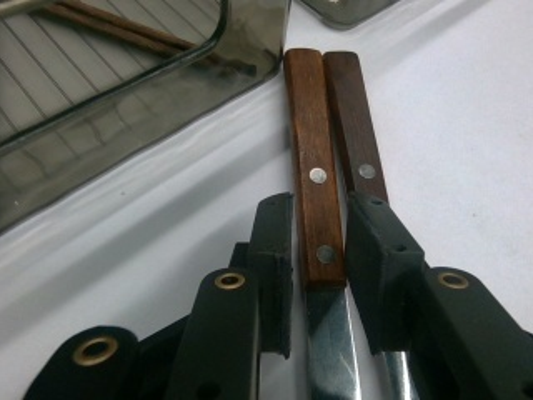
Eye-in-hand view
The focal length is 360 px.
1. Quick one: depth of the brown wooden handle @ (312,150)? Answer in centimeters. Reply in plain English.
The brown wooden handle @ (312,150) lies at roughly 11.4 cm from the camera.
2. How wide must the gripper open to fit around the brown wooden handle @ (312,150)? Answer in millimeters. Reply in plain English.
The brown wooden handle @ (312,150) has a width of 12 mm.
